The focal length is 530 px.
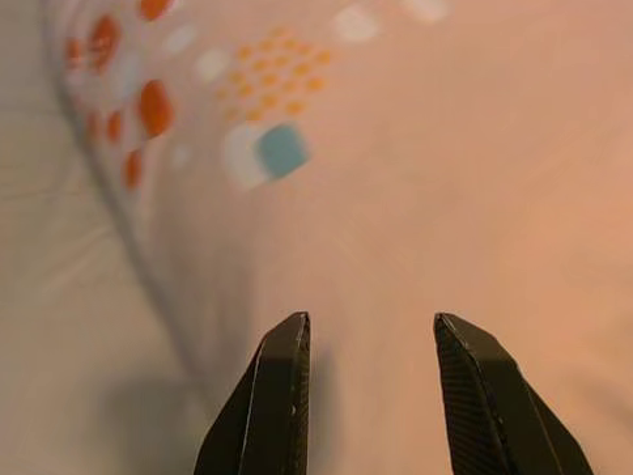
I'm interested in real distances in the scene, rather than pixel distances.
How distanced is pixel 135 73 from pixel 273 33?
0.085 m

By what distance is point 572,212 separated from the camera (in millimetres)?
191

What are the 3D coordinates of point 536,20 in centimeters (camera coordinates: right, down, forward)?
(9.9, -9.7, 23.7)

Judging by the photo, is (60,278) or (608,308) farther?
(60,278)

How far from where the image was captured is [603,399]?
0.172 meters

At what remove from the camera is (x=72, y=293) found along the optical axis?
391mm

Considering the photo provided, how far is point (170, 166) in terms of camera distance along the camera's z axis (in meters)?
0.257

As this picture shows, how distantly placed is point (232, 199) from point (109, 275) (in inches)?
8.15

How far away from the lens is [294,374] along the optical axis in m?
0.086

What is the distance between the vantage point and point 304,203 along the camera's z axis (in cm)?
21.8

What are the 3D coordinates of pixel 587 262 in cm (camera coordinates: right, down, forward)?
(9.6, 0.9, 18.3)

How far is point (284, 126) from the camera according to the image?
236 millimetres

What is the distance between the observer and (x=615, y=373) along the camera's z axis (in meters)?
0.174

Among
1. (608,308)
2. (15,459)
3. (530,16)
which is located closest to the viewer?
(608,308)

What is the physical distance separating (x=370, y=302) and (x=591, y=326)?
0.077 m

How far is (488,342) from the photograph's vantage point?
0.311ft

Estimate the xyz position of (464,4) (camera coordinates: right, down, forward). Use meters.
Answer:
(0.069, -0.108, 0.246)

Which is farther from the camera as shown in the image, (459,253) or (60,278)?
(60,278)

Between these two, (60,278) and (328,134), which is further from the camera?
(60,278)

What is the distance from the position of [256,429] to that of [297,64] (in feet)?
0.666

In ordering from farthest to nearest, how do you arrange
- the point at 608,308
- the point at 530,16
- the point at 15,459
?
the point at 15,459, the point at 530,16, the point at 608,308

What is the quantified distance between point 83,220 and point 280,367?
386mm

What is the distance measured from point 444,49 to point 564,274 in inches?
4.50
